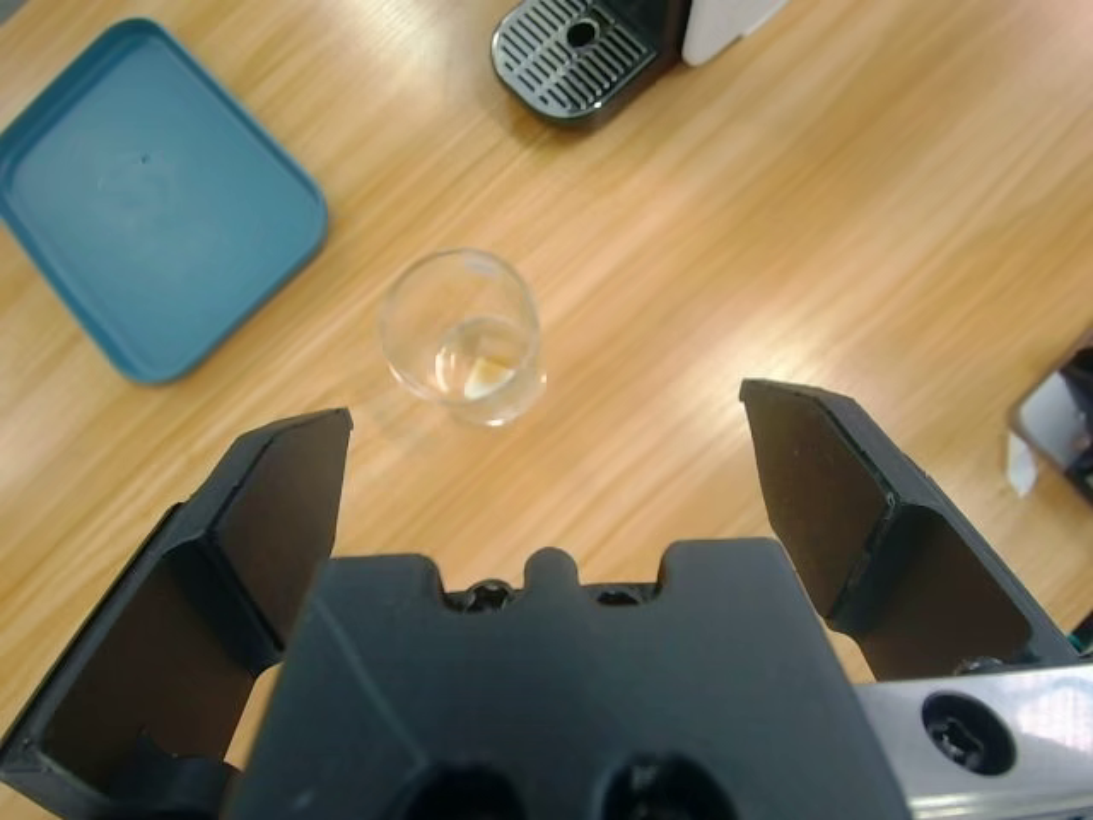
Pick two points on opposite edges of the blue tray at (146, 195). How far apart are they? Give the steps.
True size ≈ 16.9 cm
Edges: (58, 291), (243, 109)
Size in pixels = √((243 - 58)² + (291 - 109)²) = 260 px
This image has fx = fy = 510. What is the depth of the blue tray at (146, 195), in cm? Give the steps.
Depth = focal length × true size / size in pixels = 510 × 16.9 / 260 = 33.1 cm
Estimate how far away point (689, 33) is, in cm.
28.4
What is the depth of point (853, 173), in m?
0.302
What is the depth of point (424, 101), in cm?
32.4
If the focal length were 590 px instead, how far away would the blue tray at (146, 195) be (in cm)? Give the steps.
Depth = focal length × true size / size in pixels = 590 × 16.9 / 260 = 38.4 cm
